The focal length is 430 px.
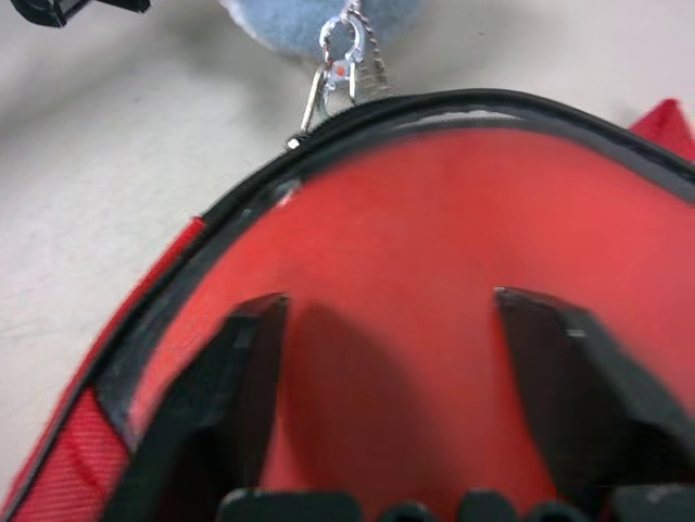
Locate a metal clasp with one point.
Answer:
[336,72]

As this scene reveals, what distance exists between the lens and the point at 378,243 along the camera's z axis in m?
0.117

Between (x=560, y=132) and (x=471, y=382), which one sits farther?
(x=560, y=132)

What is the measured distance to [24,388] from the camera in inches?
5.18

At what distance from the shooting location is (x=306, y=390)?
9.9 cm

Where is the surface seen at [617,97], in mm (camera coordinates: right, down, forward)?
(101, -60, 156)

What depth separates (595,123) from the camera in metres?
0.134

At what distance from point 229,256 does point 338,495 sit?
75 millimetres

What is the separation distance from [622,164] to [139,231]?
16.3 centimetres

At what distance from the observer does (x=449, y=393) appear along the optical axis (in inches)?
3.83

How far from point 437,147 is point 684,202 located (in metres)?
0.072

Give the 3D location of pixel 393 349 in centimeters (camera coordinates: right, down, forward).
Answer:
(1.2, 2.1, 10.3)

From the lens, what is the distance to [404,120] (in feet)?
0.439

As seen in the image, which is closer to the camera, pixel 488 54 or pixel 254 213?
pixel 254 213

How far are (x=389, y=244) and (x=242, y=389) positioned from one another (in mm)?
61

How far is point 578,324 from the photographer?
0.075 metres

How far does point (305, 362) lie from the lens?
102 millimetres

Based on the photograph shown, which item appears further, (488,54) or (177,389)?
(488,54)
